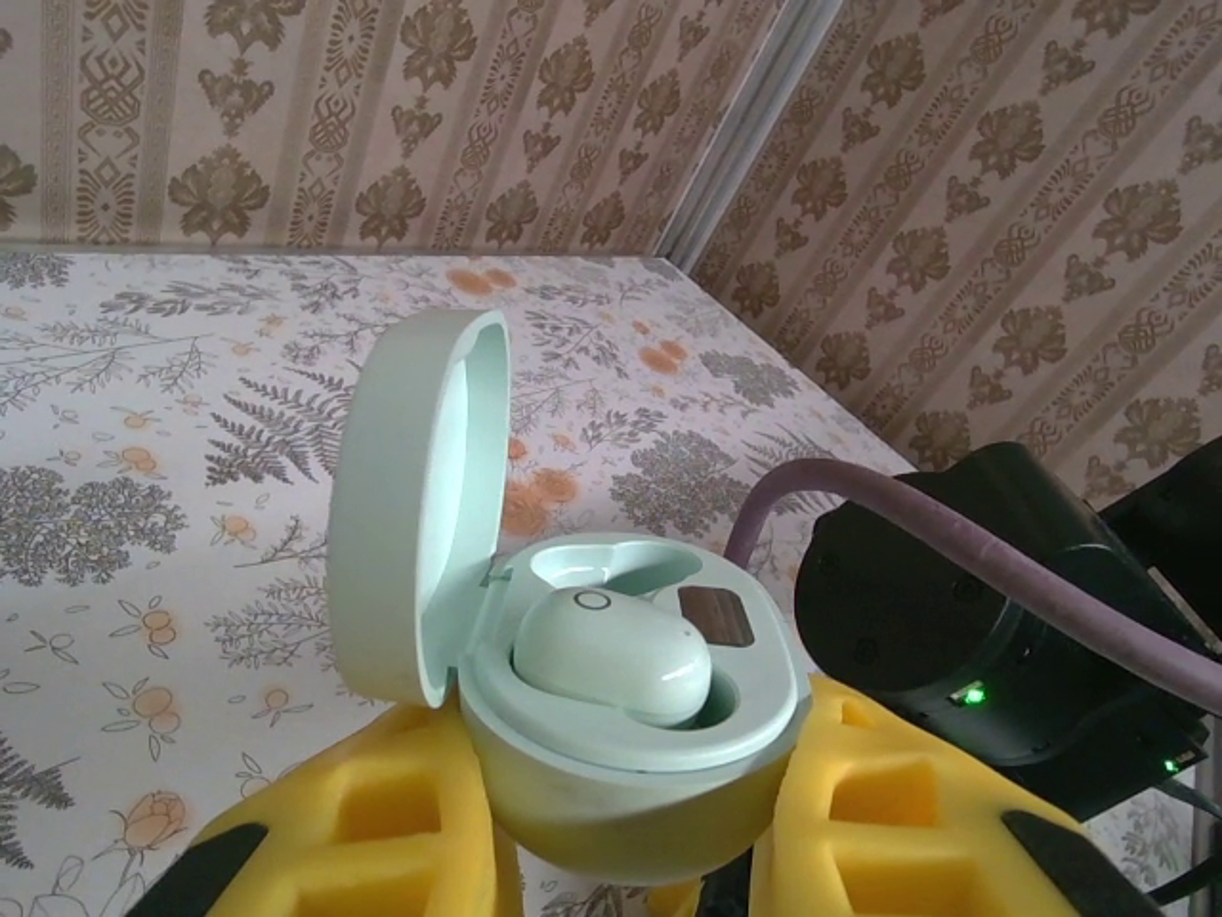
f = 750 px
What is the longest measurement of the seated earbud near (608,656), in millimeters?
21 mm
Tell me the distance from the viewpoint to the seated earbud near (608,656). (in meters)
0.074 m
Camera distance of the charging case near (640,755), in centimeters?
6.6 cm
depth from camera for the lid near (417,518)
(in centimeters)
6.1 cm
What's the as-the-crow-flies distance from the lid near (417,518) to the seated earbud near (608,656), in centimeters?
2.5 cm
